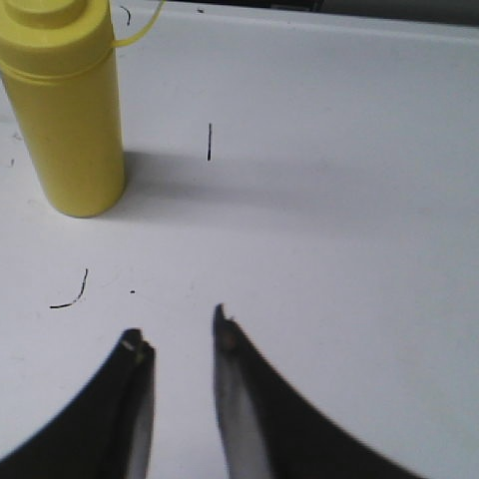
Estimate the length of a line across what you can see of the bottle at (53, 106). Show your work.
Physical span: about 5.6 cm
Edge pixels: (14, 110), (118, 102)
Apparent span = sqrt((118 - 14)^2 + (110 - 102)^2) = 104 px
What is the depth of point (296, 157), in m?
0.402
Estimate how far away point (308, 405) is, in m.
0.078
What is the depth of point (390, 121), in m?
0.424
